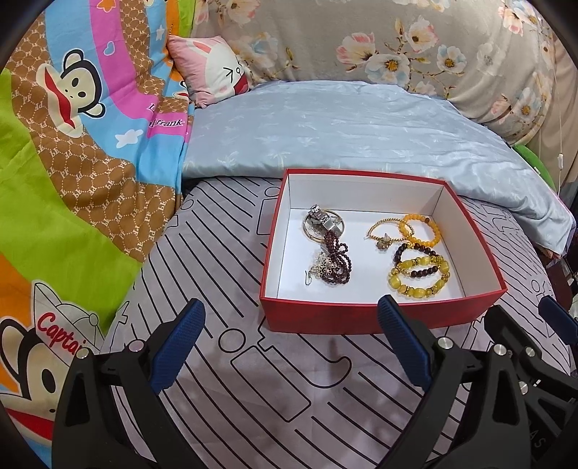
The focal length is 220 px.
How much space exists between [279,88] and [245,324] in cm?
90.9

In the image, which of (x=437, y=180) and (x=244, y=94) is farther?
(x=244, y=94)

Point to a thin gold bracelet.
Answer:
(384, 232)

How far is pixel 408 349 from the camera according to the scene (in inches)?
2.69

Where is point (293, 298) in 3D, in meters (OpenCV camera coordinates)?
(0.004, 0.064, 0.216)

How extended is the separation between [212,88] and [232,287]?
2.553 ft

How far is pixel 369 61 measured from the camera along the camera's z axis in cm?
74.2

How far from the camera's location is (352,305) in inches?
5.47

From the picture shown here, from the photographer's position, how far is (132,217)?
324 millimetres

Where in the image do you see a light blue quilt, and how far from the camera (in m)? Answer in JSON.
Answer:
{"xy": [343, 133], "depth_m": 0.431}

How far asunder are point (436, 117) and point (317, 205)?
2.470ft

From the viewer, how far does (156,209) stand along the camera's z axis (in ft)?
1.09

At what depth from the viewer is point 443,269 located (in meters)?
0.22

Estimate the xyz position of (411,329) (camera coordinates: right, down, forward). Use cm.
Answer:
(4.8, 3.7, 7.2)

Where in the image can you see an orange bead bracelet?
(421, 232)

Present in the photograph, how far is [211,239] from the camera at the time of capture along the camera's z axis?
0.28 m

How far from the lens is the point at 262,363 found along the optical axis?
17.1cm

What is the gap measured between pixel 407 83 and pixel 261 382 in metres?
1.22

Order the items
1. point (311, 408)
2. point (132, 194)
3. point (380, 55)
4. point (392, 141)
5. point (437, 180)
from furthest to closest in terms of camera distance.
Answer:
1. point (380, 55)
2. point (392, 141)
3. point (132, 194)
4. point (437, 180)
5. point (311, 408)

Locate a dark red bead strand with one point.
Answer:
[337, 261]

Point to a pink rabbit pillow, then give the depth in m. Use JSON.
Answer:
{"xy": [213, 72], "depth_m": 0.637}

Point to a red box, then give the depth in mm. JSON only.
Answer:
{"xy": [361, 319], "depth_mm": 155}

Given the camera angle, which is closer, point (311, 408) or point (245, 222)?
point (311, 408)
